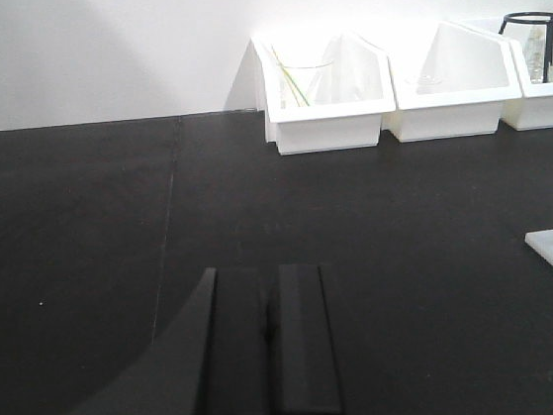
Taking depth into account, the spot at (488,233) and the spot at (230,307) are 40.8 cm apart.
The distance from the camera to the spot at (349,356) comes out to 8.5 cm.
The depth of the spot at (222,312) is 9.9 cm.
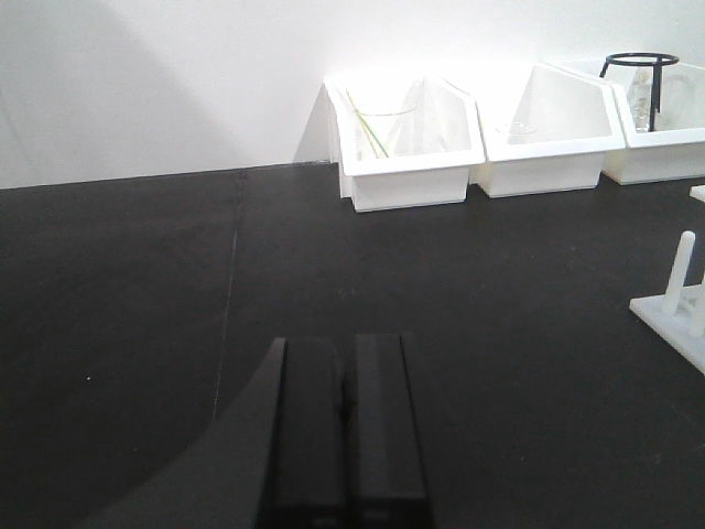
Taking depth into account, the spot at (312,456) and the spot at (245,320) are 37.8 cm apart.
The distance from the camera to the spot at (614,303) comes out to 43.9 cm.
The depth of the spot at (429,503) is 6.9 cm.
